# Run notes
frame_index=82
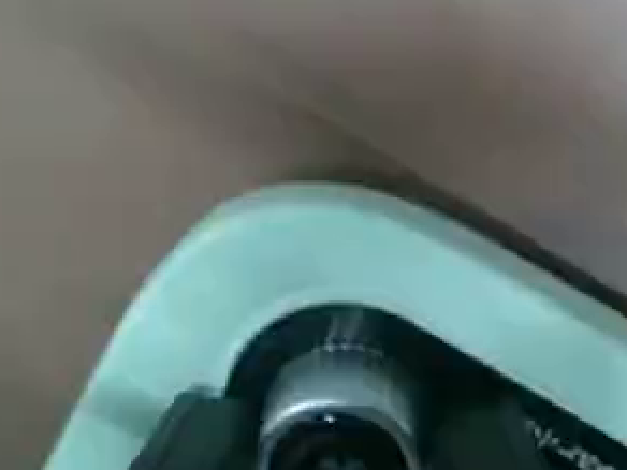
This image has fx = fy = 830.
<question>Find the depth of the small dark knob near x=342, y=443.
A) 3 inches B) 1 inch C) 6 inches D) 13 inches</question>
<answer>C)</answer>
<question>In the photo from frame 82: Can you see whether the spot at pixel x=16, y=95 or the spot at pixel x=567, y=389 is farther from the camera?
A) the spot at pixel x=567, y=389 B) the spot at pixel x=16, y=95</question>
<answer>B)</answer>
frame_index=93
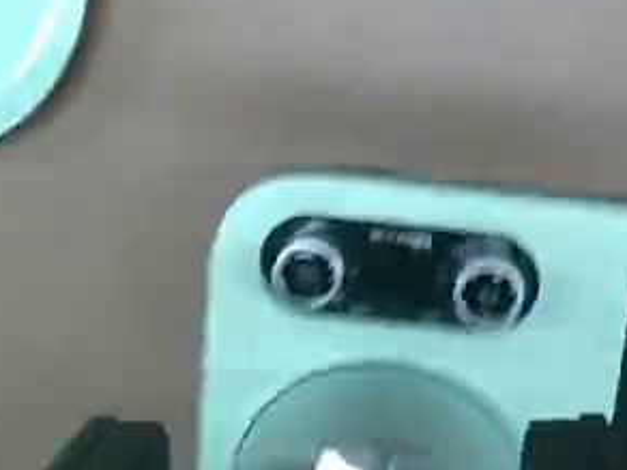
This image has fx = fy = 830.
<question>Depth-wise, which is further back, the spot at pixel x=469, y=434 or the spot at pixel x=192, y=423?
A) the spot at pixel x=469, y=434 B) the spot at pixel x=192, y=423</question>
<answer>B)</answer>
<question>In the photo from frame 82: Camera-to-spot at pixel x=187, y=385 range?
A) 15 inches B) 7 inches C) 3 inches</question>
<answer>B)</answer>
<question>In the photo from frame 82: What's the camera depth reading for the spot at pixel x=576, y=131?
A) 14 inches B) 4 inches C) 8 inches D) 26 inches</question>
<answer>C)</answer>
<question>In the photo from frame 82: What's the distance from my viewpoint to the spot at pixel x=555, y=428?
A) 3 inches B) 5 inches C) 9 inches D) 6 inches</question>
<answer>D)</answer>
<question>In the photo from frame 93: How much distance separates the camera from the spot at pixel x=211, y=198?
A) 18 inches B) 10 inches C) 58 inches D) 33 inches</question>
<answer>A)</answer>
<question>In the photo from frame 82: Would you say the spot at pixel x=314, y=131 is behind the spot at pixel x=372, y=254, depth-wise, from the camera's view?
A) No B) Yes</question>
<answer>B)</answer>
